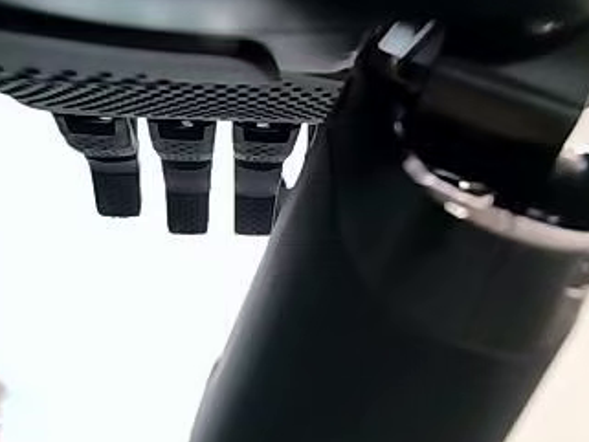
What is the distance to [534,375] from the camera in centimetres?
6.9

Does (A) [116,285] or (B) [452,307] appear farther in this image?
(A) [116,285]

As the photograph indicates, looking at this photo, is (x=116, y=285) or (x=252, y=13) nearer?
(x=252, y=13)

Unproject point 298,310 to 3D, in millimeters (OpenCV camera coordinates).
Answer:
(0, 11, 71)

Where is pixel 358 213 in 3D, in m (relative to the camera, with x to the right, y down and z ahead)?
(0.007, -0.001, 0.066)

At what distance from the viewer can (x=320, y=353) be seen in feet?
0.228

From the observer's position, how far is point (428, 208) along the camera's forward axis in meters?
0.062

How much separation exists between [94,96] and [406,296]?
5.2 centimetres

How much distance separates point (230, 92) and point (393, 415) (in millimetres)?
49

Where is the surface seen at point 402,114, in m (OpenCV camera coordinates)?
(0.012, -0.012, 0.065)

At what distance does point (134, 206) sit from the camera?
0.163 meters

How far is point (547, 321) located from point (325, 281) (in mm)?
25

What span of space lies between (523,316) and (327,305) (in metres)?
0.022

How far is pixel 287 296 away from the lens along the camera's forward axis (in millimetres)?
72

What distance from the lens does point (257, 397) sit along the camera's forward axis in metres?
0.075

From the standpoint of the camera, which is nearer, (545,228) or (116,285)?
(545,228)

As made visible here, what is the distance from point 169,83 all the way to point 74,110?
21 millimetres

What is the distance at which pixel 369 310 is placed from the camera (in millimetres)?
66

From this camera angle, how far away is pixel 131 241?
579 mm

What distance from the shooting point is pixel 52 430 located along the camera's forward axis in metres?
0.557

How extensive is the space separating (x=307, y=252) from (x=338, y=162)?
0.012m
